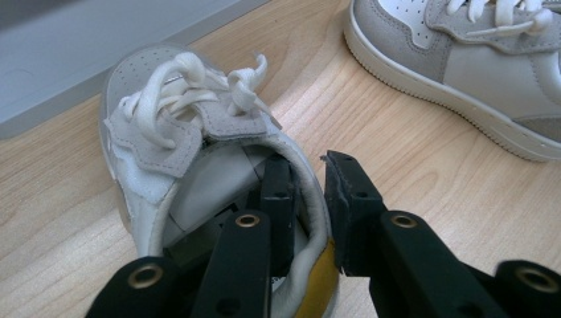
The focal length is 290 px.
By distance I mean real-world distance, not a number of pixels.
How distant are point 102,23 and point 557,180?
0.299 meters

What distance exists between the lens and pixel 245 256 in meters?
0.060

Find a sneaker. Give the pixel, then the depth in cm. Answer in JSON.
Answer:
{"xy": [463, 60], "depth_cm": 15.3}

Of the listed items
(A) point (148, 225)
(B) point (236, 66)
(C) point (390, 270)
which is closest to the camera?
(C) point (390, 270)

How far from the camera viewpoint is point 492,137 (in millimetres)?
177

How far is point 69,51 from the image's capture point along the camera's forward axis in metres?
0.173

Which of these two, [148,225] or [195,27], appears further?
[195,27]

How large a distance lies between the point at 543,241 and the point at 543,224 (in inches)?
0.40

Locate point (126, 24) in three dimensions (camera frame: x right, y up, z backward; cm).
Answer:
(-9.9, 8.6, -18.3)

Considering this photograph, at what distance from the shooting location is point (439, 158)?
0.564 feet

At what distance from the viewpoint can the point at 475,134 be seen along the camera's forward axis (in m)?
0.181

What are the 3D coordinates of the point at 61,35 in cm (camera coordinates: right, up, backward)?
(-13.6, 7.7, -17.7)

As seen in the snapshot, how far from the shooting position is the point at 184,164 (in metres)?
0.084

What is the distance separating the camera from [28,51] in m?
0.171

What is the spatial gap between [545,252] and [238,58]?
0.210 meters

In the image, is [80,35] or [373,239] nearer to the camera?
[373,239]

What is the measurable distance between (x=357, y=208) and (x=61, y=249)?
144 millimetres

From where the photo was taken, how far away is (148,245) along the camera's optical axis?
87mm
